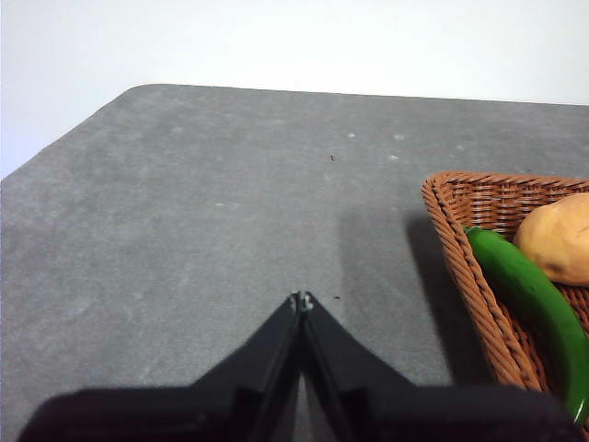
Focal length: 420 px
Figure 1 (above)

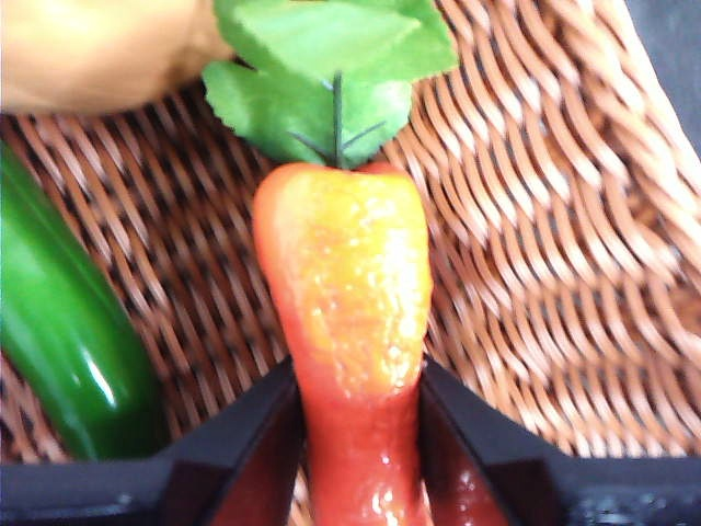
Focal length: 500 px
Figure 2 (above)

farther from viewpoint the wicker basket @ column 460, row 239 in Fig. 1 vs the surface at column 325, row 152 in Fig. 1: The surface at column 325, row 152 in Fig. 1.
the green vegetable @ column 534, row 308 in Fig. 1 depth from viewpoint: 25.4 cm.
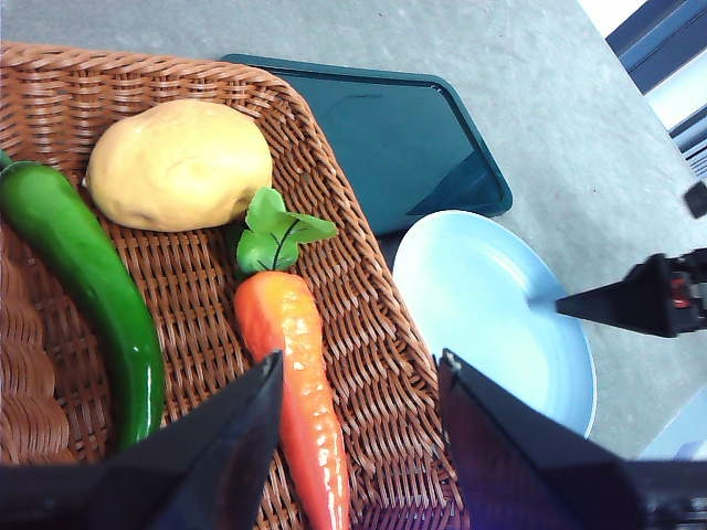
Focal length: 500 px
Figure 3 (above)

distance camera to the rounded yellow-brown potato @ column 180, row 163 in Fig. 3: 24.0 cm.
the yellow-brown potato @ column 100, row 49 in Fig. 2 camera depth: 9.4 cm.
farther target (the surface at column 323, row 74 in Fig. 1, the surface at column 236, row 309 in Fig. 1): The surface at column 323, row 74 in Fig. 1.
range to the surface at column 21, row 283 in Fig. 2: 10.2 cm.
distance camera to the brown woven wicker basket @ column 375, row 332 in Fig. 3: 27.5 cm.
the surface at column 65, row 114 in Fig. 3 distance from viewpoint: 25.2 cm.
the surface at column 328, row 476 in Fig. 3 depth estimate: 23.9 cm.
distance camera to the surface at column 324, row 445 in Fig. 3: 24.2 cm.
